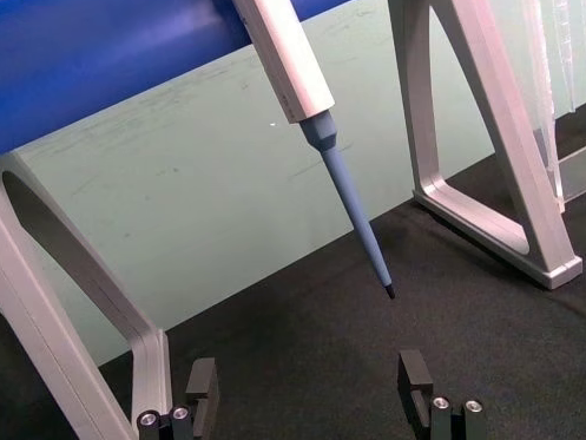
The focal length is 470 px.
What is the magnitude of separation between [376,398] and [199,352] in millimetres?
156

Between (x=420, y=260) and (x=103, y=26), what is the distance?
0.267 meters

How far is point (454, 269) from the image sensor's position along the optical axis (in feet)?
1.112

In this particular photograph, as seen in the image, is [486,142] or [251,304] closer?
[251,304]

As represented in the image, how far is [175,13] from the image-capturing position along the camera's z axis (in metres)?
0.233

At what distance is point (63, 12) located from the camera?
22.5 cm

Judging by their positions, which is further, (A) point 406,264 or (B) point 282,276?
(B) point 282,276

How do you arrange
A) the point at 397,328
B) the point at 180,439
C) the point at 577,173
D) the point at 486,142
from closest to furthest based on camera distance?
the point at 180,439, the point at 397,328, the point at 577,173, the point at 486,142

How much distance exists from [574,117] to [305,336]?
1.160ft

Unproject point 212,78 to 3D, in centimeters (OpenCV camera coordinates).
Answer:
(-11.0, -19.5, 62.7)

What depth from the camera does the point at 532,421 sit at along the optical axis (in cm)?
23.8

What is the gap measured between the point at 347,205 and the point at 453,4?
0.421 ft

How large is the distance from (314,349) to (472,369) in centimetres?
10.4

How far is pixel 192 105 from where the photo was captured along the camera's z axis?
2.067 feet

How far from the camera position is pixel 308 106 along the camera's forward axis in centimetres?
22.5

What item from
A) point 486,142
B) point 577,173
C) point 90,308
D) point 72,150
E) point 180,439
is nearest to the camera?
point 180,439

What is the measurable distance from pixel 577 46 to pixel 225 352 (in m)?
0.783

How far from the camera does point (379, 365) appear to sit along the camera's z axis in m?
0.294

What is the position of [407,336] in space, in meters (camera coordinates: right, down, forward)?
(0.073, 0.074, 0.304)

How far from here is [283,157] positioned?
0.705 metres

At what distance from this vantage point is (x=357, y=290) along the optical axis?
358mm

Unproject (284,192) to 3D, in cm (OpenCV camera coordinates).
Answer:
(-1.3, -4.3, 72.7)

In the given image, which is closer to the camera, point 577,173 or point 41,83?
point 41,83
